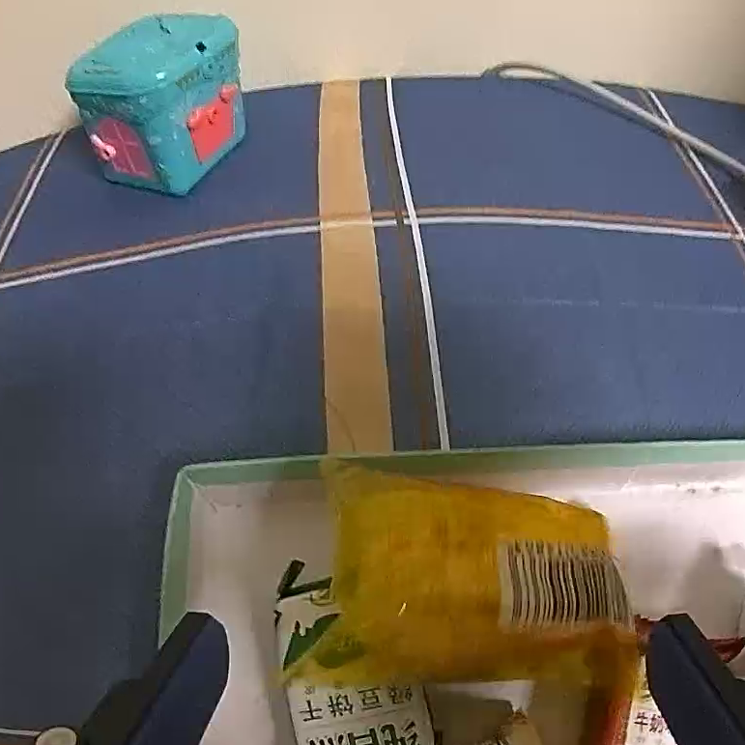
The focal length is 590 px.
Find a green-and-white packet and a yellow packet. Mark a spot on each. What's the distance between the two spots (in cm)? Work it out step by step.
Green-and-white packet: pixel (355, 726), depth ≈ 15.6 cm
Yellow packet: pixel (475, 571), depth ≈ 13.9 cm
Gap in the image plane ≈ 5.9 cm
Depth gap = 15.6 - 13.9 = 1.7 cm
Distance = √(gap in the image plane² + depth gap²) = √(5.9² + 1.7²) = 6.1 cm
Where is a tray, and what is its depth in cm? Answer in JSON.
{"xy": [176, 571], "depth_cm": 17.4}
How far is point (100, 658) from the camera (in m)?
0.18
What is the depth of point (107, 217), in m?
0.27
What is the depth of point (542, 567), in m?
0.14
